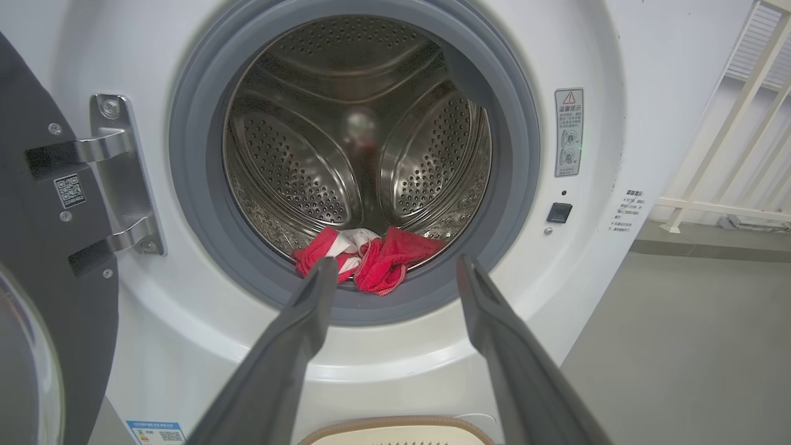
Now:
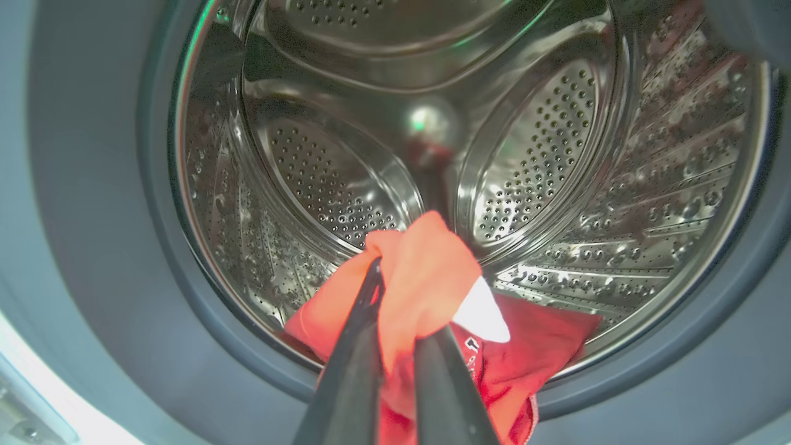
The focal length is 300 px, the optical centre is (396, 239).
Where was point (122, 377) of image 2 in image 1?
[223, 231]
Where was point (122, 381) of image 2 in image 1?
[223, 233]
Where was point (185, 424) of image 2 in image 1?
[244, 263]
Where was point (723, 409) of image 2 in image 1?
[487, 252]
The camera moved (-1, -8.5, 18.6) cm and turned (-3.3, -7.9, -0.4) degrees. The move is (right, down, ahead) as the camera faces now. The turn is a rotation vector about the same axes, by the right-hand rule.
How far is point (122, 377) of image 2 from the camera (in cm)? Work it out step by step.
Same point in image 1: (223, 231)
Lens distortion: too large to triangulate
Depth by eye ≈ 12.2 cm
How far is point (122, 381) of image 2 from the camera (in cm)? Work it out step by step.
Same point in image 1: (223, 233)
Lens distortion: too large to triangulate
Depth by eye ≈ 12.3 cm
